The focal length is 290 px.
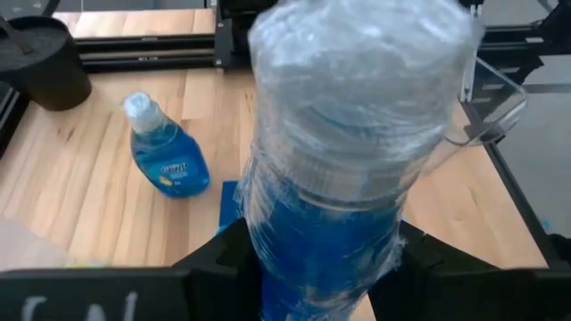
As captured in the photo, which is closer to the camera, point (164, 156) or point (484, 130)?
point (164, 156)

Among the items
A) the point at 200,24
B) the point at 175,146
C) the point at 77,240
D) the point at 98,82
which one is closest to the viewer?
the point at 175,146

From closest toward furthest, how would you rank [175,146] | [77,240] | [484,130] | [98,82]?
1. [175,146]
2. [77,240]
3. [484,130]
4. [98,82]

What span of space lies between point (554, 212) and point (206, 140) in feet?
5.469

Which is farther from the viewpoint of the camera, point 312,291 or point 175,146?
point 175,146

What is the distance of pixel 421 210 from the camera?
39.1 cm

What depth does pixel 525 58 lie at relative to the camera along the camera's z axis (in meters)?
0.564

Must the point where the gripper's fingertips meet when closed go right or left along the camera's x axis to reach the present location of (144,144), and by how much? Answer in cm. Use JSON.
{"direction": "left", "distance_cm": 15.4}

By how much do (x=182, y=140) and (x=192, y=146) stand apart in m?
0.017

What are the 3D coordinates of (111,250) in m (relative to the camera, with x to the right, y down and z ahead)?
(-0.216, 0.106, 0.350)

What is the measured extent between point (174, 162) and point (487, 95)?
0.450m

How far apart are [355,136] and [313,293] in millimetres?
42

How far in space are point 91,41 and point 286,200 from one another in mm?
625

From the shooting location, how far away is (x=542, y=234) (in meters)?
0.380

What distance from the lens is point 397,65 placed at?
48 mm

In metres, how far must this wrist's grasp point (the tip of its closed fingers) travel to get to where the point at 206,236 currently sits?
0.286

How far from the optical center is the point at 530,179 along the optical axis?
56.17 inches

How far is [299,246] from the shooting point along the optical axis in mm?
64

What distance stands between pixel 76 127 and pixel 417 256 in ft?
1.736

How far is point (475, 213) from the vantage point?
1.284 ft

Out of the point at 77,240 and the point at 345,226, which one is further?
the point at 77,240

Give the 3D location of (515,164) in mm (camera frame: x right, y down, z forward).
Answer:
(1169, 7, 1469)

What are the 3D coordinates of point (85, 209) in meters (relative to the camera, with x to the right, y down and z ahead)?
(-0.267, 0.061, 0.377)

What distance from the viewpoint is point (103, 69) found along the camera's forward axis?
50.4 centimetres

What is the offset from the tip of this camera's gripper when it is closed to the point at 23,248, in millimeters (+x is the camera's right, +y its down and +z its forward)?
(-257, 61, 158)

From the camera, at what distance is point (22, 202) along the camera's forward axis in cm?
37.7

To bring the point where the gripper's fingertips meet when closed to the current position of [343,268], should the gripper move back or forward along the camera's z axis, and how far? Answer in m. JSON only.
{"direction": "back", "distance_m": 0.043}
